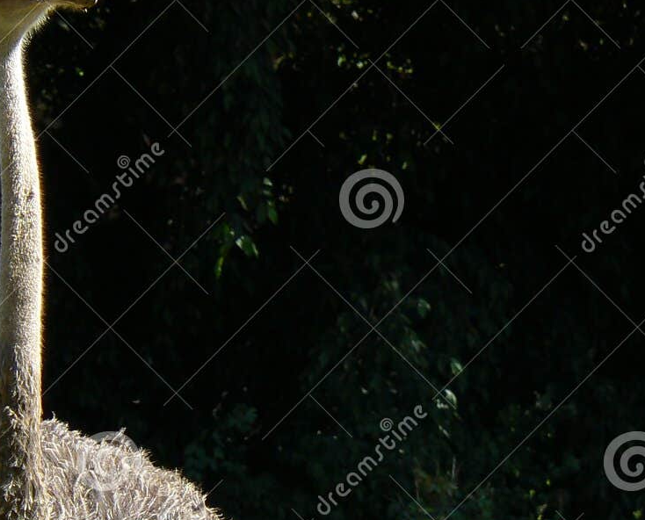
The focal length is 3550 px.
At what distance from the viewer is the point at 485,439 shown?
2496 cm

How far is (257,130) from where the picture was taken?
71.4ft

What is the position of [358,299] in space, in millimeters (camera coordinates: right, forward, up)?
(237, 23685, -267)

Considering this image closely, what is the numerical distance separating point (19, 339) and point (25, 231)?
0.32 m

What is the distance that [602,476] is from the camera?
83.2 feet

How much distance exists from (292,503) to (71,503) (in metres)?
13.1

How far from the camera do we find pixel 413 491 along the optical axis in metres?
24.1

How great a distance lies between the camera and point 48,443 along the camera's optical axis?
1238 cm

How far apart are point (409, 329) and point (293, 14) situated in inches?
87.4

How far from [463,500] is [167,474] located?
459 inches

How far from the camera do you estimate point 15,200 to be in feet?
33.2

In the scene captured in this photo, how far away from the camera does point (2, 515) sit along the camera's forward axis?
987cm

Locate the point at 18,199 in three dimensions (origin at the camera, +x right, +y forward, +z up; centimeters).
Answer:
(-87, 1012, 17)

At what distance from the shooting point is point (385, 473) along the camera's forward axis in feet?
79.1

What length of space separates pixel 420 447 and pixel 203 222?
2.70m

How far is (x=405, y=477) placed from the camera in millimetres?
24067

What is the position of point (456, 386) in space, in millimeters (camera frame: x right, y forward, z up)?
(914, 24232, -860)
